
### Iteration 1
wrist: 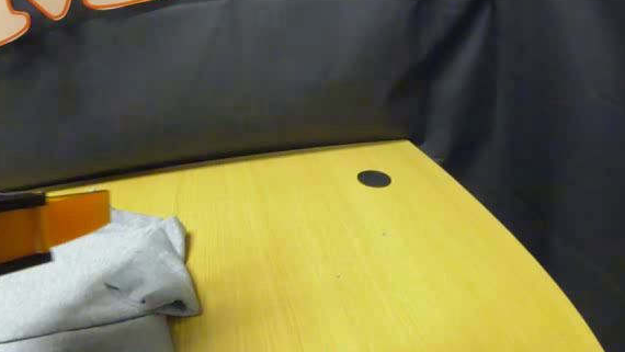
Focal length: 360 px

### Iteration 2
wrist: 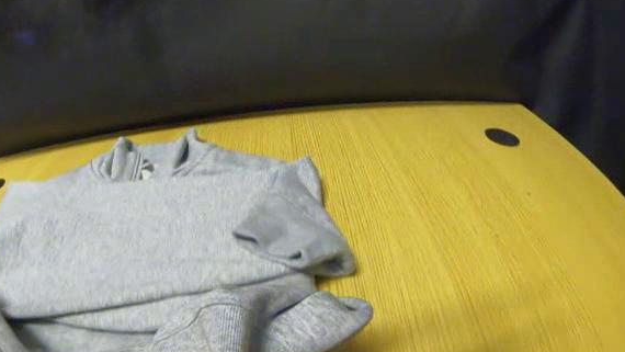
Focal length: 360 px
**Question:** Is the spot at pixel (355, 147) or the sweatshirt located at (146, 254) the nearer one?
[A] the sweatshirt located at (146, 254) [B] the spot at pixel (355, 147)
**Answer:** A

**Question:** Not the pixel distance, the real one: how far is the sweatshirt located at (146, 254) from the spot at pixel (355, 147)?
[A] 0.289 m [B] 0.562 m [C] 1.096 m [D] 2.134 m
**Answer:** A

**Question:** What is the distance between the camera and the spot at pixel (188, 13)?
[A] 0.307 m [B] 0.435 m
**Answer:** B

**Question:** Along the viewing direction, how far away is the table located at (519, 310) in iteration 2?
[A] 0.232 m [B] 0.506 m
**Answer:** A

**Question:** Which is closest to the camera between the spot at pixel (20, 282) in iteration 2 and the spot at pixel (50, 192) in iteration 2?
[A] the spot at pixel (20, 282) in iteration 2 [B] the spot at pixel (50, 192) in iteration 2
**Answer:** A

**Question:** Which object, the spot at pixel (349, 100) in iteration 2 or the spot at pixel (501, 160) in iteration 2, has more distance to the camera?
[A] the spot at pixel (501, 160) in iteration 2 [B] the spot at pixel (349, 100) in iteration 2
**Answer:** B

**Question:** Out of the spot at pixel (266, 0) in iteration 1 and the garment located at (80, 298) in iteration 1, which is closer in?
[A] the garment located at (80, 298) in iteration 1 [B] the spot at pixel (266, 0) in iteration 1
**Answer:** A

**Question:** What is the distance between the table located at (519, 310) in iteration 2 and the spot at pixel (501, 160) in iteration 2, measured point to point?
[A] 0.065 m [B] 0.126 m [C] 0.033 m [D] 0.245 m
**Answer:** D

